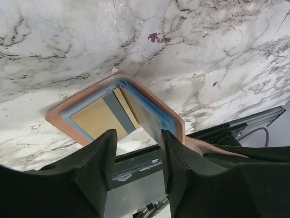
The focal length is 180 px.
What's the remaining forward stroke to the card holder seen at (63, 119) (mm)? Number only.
24
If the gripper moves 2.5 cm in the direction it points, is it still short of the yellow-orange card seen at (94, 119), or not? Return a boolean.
True
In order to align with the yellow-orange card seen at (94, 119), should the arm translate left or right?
left
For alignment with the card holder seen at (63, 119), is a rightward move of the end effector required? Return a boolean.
False
